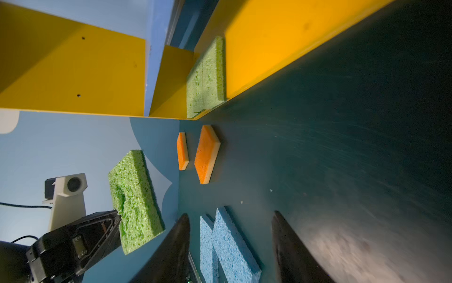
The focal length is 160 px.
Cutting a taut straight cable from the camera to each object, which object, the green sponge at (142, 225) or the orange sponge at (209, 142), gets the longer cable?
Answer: the orange sponge
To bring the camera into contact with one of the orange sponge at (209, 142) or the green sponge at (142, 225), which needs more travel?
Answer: the orange sponge
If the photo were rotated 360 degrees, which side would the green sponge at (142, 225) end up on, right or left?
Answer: left
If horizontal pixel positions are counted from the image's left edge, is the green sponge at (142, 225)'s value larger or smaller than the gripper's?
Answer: smaller
